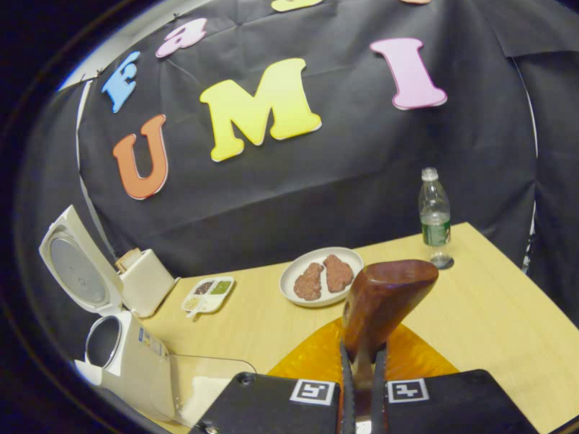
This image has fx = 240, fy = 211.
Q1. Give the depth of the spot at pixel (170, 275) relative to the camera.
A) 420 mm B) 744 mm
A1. B

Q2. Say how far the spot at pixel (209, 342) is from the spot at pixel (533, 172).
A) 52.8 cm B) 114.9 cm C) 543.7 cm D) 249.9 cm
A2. B

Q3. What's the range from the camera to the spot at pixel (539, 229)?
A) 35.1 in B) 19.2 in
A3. B

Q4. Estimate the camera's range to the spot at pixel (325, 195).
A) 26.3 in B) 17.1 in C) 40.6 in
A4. A

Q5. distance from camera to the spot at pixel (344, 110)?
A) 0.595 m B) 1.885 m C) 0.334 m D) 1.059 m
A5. A

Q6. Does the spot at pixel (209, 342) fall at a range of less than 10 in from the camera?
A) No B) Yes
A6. A

